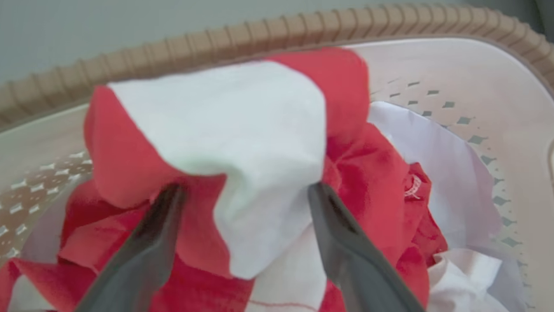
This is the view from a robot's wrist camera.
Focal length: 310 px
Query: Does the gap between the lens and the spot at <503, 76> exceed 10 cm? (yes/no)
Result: Yes
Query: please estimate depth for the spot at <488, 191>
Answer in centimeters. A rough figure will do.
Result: Around 20 cm
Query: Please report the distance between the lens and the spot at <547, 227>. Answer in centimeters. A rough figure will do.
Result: Around 17 cm
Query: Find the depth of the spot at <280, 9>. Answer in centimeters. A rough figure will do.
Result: Around 29 cm
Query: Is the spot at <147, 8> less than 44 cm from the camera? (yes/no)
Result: Yes
